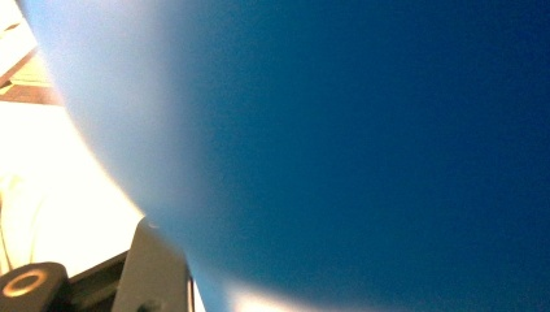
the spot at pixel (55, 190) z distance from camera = 37.9cm.
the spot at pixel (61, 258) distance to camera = 34.0cm.
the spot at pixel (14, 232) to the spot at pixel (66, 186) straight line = 7.4cm.
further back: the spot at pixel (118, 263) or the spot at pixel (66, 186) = The spot at pixel (66, 186).
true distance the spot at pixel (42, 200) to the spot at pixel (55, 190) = 1.9cm.
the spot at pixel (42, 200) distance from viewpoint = 36.7cm.
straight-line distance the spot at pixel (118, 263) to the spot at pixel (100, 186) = 38.1cm.
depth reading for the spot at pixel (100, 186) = 39.5cm.
